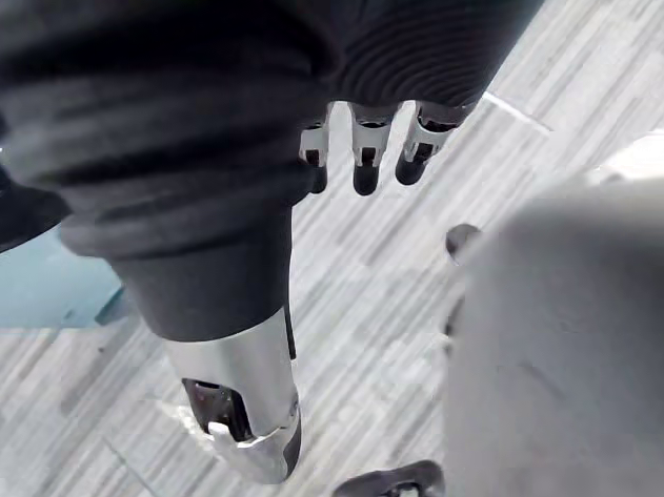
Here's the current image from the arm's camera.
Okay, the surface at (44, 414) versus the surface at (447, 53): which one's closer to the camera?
the surface at (447, 53)
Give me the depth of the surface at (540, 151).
~55 centimetres
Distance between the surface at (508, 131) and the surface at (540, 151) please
~6 centimetres
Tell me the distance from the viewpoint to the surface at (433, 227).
~56 centimetres
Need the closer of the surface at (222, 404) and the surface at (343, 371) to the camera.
the surface at (222, 404)
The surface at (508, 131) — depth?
~57 centimetres
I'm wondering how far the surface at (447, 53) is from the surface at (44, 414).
~85 centimetres
